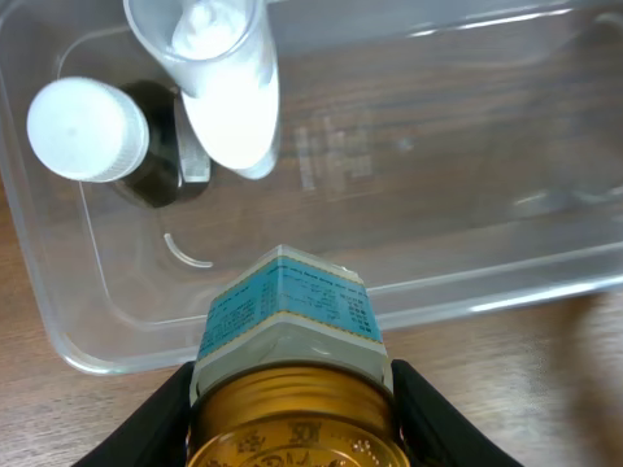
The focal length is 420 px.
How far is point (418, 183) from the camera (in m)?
0.24
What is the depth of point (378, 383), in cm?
8.0
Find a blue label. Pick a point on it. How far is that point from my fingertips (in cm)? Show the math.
Where the fingertips would meet: pixel (296, 383), depth ≈ 9.5 cm
Blue label: pixel (290, 287), depth ≈ 9.1 cm
Ahead = object depth − fingertip depth = 9.1 − 9.5 = -0.4 cm
Right of the fingertips ≈ -0.1 cm
Down from the fingertips ≈ -2.2 cm
Distance = √(ahead² + right² + down²) = √((-0.4)² + (-0.1)² + (-2.2)²) = 2.2 cm
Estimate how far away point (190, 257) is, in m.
0.24
